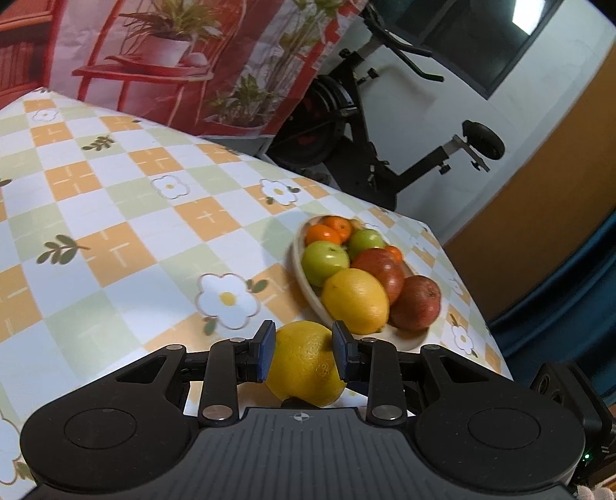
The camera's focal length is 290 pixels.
The depth of the exercise bike seen at (362,128) is 114.6 cm.
Measured from the camera, the cream plate seen at (297,258) is 27.5 cm away.
Comparing how far the surface at (409,88) and the surface at (87,102) are from the camera, the farther is the surface at (409,88).
Looking at the surface at (441,138) and the surface at (471,243), what sits nearer the lens is the surface at (471,243).
The depth at the surface at (390,312) is 31.1 cm.
The Euclidean distance from the exercise bike seen at (362,128) to the cream plate seen at (297,258) measures 107.5 cm.
Out of the surface at (127,347) and the surface at (118,62), closest to the camera is the surface at (127,347).
